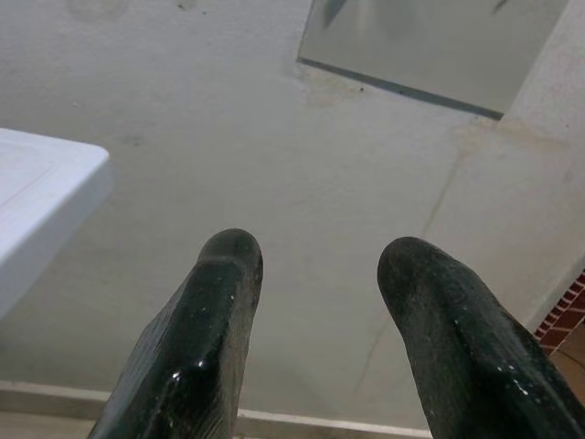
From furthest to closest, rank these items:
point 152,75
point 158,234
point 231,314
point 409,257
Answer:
point 158,234, point 152,75, point 409,257, point 231,314

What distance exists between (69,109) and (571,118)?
25.91 inches

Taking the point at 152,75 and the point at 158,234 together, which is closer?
the point at 152,75

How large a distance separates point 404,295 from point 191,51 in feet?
1.414

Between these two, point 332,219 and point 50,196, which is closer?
point 50,196

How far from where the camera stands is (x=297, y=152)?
501 millimetres

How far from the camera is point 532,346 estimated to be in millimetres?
62

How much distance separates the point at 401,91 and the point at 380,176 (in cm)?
11.9

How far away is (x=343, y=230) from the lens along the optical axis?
572 mm

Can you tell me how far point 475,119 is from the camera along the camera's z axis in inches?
19.19

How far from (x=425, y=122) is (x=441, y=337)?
0.465 meters

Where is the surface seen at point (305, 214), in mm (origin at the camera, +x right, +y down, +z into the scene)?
(12, -9, 553)

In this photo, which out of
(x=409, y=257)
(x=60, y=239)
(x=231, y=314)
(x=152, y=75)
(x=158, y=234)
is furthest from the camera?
(x=158, y=234)

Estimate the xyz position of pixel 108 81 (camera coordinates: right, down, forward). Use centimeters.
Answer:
(-23.0, -16.8, 44.4)

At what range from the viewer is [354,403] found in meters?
0.835

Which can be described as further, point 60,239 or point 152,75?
point 152,75

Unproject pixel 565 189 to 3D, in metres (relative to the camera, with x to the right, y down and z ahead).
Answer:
(0.404, -0.047, 0.555)

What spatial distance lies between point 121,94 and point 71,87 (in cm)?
5.8

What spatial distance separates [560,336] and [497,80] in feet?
1.712

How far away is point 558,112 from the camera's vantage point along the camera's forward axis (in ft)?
1.607

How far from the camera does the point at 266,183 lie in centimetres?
52.3

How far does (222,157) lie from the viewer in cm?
50.0

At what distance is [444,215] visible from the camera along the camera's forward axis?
568 mm
